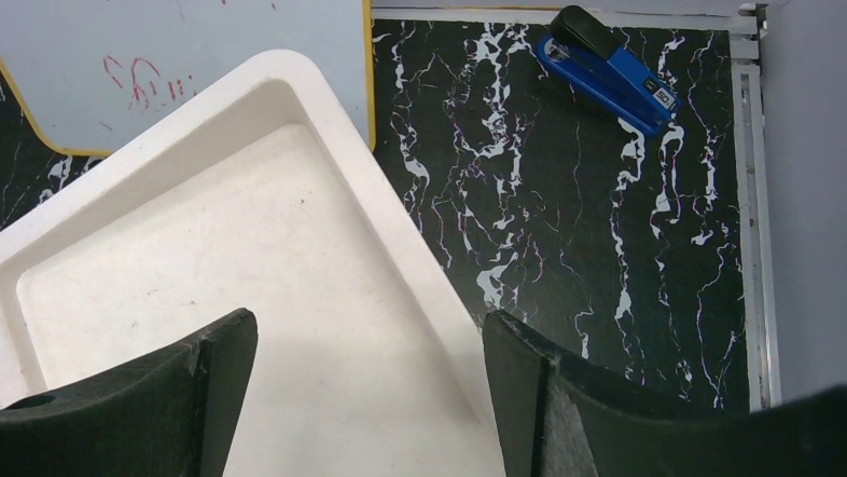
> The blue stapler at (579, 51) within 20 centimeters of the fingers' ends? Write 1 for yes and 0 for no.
0
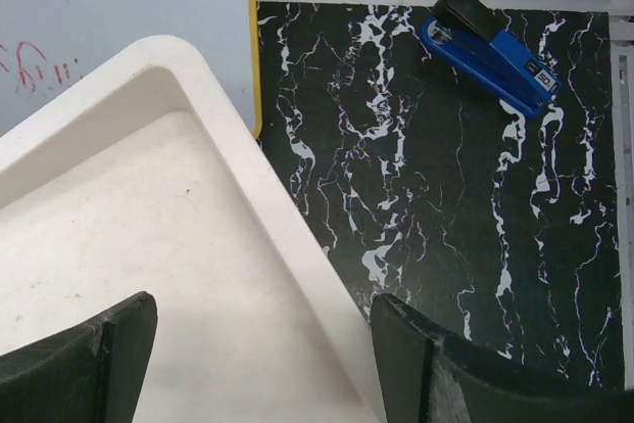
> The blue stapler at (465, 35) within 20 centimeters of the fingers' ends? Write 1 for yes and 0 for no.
0
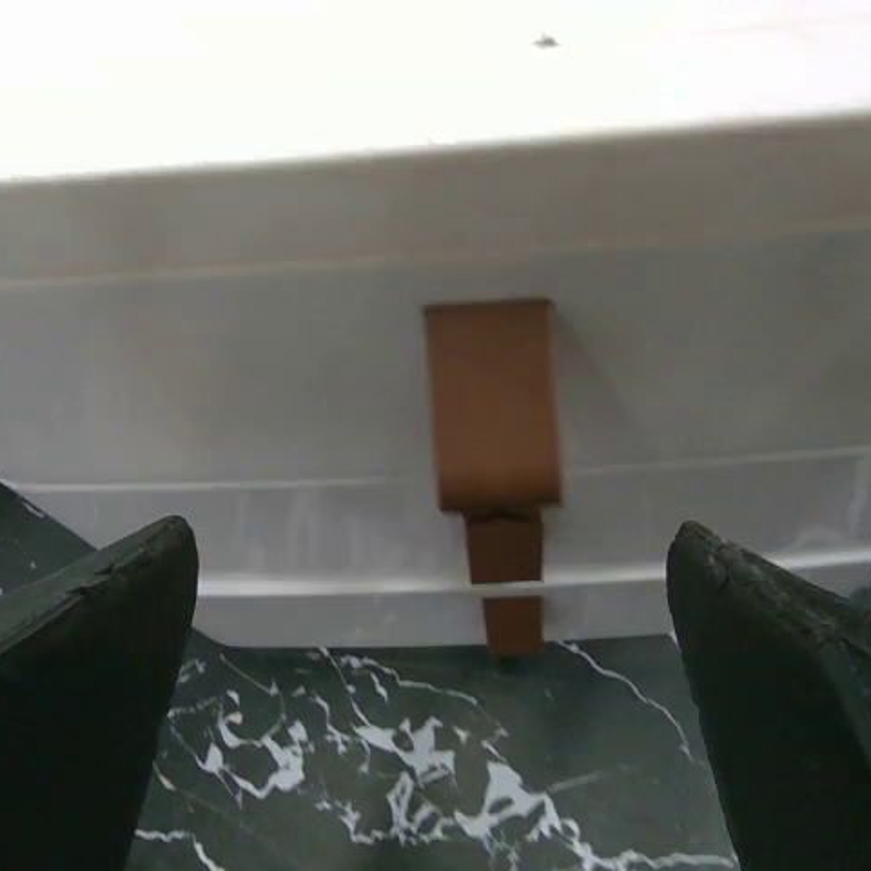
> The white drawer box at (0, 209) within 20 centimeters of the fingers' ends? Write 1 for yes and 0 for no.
1
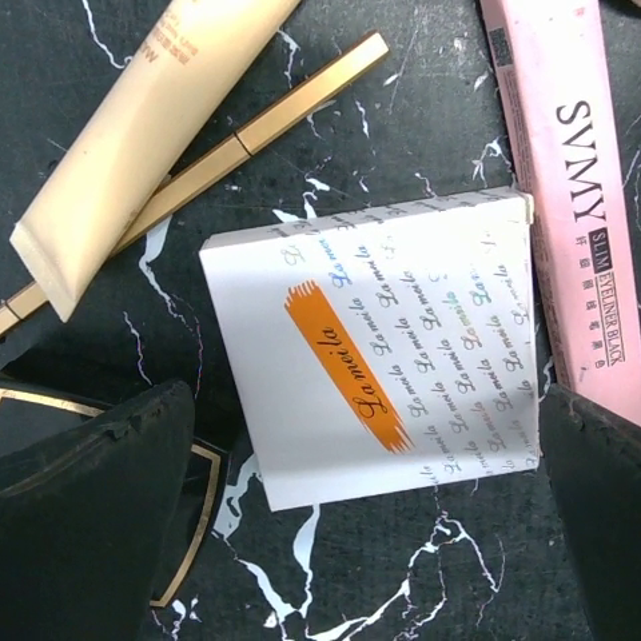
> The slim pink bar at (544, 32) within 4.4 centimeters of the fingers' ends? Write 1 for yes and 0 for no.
0
